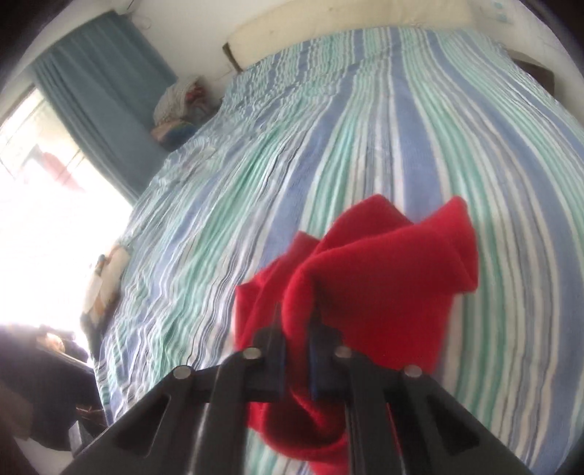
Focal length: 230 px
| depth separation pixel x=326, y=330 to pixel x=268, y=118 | 60 centimeters. |
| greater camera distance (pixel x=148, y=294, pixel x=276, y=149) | Pixel x=276, y=149. |
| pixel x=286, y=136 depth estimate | 52 centimeters. |
